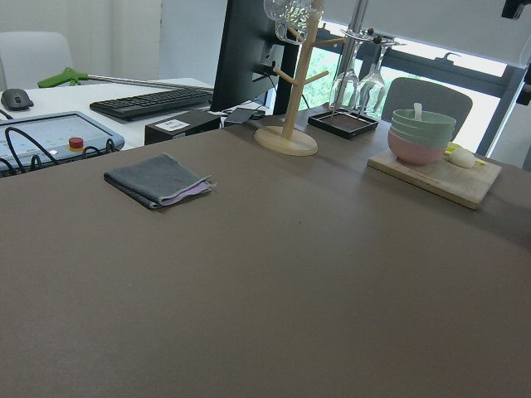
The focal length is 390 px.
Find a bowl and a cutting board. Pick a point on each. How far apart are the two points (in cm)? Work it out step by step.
Bowl: at (413, 153), depth ≈ 83.3 cm
Cutting board: at (463, 186), depth ≈ 81.2 cm
Gap in the image plane ≈ 12.0 cm
Depth gap = 83.3 - 81.2 = 2.1 cm
Total distance = √(gap in the image plane² + depth gap²) = √(12.0² + 2.1²) = 12.2 cm
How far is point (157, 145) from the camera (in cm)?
73.6
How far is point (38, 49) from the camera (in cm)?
175.7
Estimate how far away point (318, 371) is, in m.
0.36
